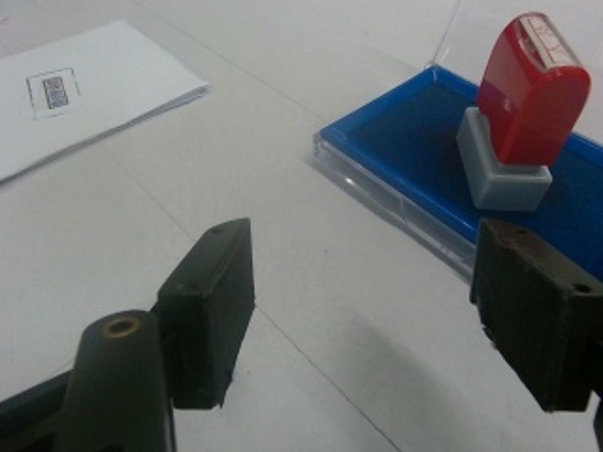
Pixel <14, 29> or pixel <289, 402>: which one is nearer the camera? Answer: pixel <289, 402>
What's farther from the viewpoint: pixel <370, 159> or the stamp located at <522, 113>? Answer: pixel <370, 159>
I want the depth gap: how far behind pixel <475, 345> is pixel <65, 170>? Answer in centimetres. Answer: 5.8 centimeters
Can you estimate how far the stamp located at <522, 113> is from pixel <475, 345>? Answer in centimetres. Answer: 7.7 centimeters
Where along the depth axis is pixel <447, 170>, counting from the camera? Answer in centimetres. Answer: 16.5 centimeters
